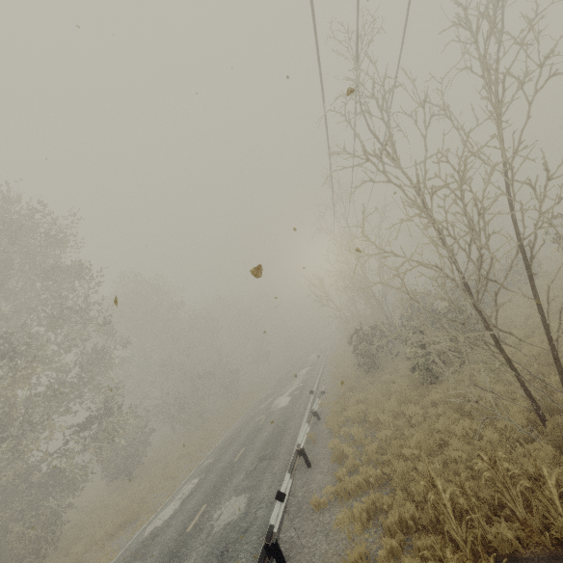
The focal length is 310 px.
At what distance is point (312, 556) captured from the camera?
287 inches

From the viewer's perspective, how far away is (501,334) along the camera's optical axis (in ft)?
50.0

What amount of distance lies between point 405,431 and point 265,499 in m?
5.30

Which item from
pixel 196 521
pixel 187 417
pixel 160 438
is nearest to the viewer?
pixel 196 521

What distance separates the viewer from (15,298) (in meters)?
17.1

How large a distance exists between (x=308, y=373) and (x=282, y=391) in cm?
434

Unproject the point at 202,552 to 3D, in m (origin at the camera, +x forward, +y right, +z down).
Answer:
(9.15, -2.29, 7.94)

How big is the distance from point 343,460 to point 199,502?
6.48m

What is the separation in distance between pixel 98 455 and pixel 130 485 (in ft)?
26.0

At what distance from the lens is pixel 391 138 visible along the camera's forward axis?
8.75 metres

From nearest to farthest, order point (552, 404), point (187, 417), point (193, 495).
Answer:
point (552, 404) → point (193, 495) → point (187, 417)

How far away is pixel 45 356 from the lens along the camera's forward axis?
15288 mm

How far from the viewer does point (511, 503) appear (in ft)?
19.4

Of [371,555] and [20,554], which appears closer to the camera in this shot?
[371,555]

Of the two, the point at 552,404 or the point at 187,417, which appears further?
the point at 187,417

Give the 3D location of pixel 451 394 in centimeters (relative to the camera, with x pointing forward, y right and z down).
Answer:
(1115, 614, 410)

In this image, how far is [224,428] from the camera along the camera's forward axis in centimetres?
2632

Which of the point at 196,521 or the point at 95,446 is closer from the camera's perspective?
the point at 196,521

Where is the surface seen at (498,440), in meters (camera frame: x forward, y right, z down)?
(8.08, 5.68, 4.15)

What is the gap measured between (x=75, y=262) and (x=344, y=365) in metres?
20.6

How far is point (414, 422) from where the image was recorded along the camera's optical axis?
1096 cm
